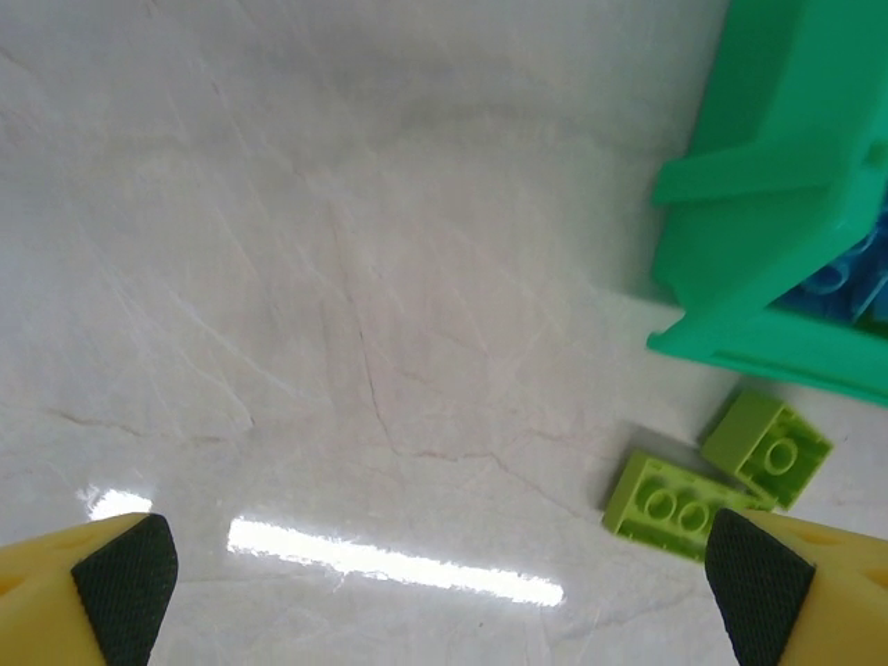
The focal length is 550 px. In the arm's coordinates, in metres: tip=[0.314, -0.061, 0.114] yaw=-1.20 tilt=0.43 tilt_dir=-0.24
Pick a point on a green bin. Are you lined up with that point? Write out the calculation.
Green bin: pixel (777, 208)
Going straight down, the gripper lands at: (367, 413)
Gap right in the picture ≈ 0.099 m
Gap up in the picture ≈ 0.061 m
Picture right, in the arm's axes = (cos(yaw), sin(yaw)) = (cos(-1.20), sin(-1.20)) = (0.362, -0.932)
Picture up, in the arm's axes = (-sin(yaw), cos(yaw)) = (0.932, 0.362)
Move = gap right · picture right + gap up · picture up = 0.099 · (0.362, -0.932) + 0.061 · (0.932, 0.362) = (0.093, -0.070) m
Goal = tip + move = (0.314, -0.061) + (0.093, -0.070) = (0.407, -0.131) m
Distance to move = √(0.093² + (-0.070)²) = 0.116 m
Lined up (within 0.02 m)? 0.116 ≥ 0.02, so no
